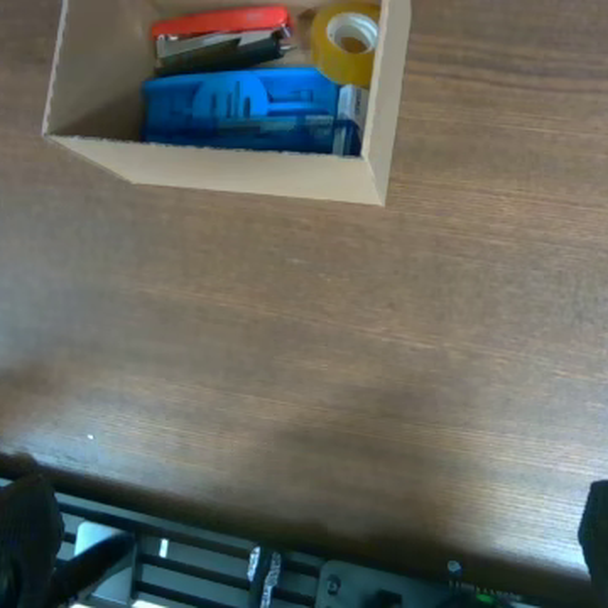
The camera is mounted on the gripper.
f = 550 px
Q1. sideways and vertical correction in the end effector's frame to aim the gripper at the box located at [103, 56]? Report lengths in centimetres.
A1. Left 14.6 centimetres and up 7.0 centimetres

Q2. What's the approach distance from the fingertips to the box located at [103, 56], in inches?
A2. Approx. 12.6 inches

